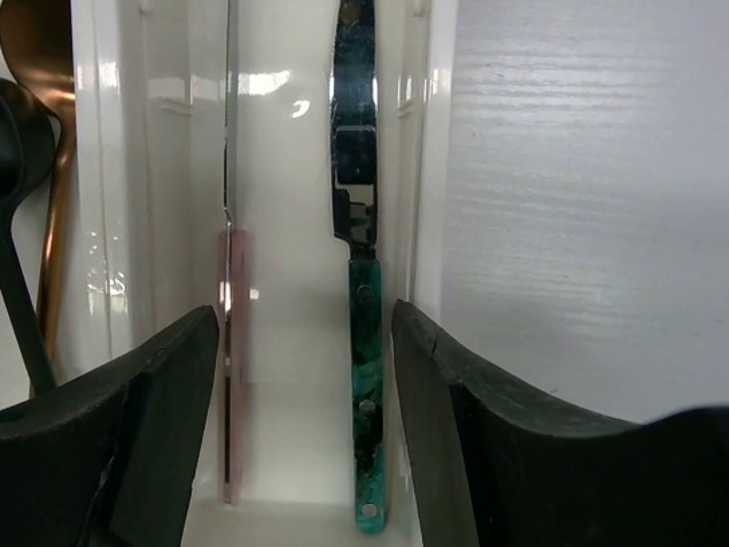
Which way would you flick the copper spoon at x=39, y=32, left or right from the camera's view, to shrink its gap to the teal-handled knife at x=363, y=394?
Right
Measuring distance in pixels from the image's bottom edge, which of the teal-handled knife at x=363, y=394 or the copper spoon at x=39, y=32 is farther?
The copper spoon
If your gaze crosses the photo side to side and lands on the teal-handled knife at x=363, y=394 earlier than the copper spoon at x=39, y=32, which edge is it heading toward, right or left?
Left
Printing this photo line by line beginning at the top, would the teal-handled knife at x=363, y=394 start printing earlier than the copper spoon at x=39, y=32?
No
